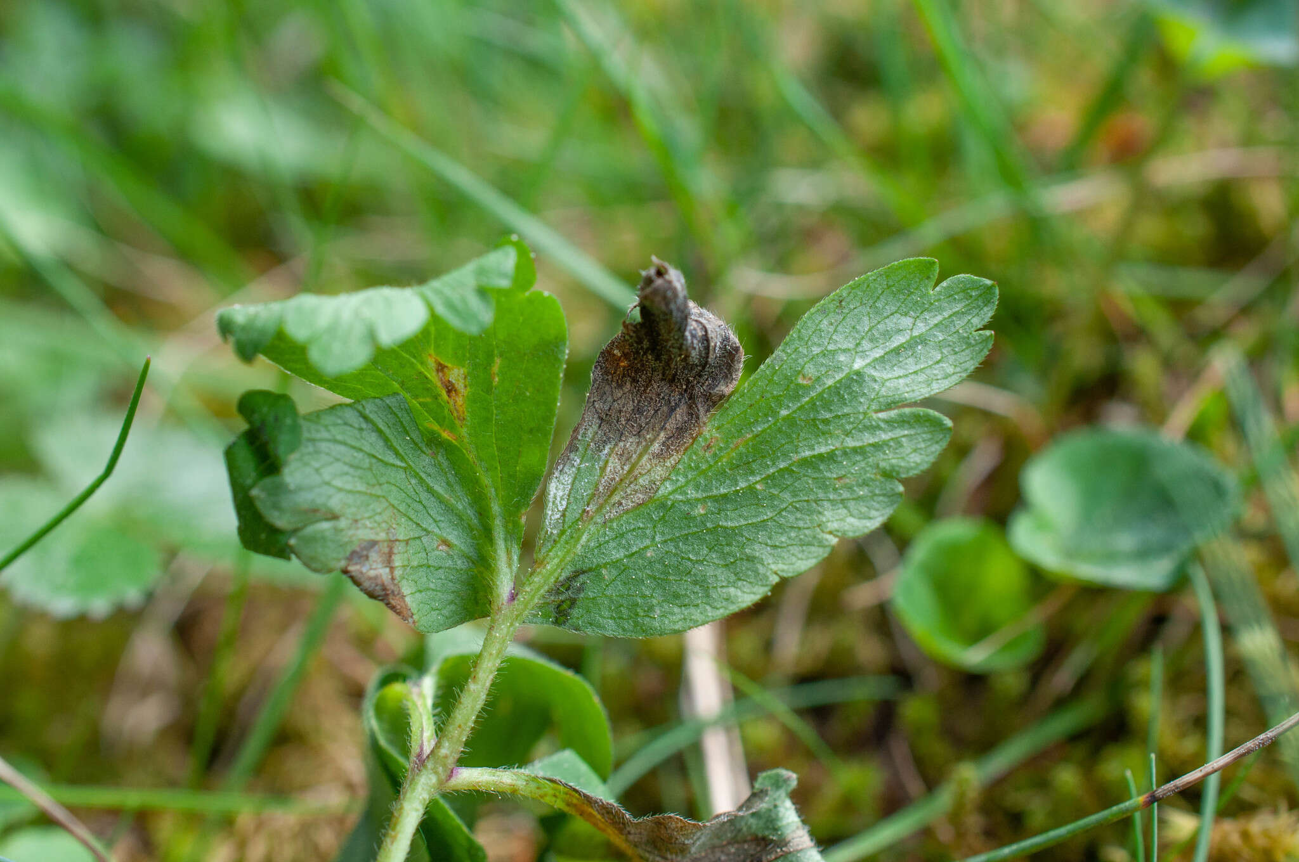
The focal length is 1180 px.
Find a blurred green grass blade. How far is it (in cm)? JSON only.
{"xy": [493, 201], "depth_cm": 9.8}
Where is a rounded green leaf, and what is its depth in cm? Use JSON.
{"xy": [1120, 506], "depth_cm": 9.9}
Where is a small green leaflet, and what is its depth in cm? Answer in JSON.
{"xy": [762, 457], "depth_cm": 6.6}
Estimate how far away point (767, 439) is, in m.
0.07
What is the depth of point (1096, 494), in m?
0.10
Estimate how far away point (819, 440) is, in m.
0.07
